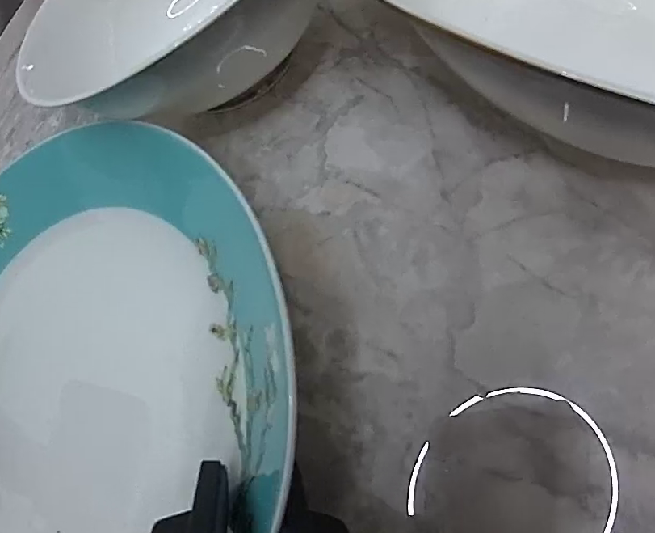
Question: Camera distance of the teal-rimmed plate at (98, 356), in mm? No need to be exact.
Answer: 150 mm

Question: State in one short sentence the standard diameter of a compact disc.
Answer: A standard compact disc is 12 centimetres in diameter.

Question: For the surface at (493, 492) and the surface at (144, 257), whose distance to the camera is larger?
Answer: The surface at (144, 257)

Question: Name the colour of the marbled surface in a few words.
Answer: mottled grey

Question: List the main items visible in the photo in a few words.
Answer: a plate, two bowls, a marbled surface

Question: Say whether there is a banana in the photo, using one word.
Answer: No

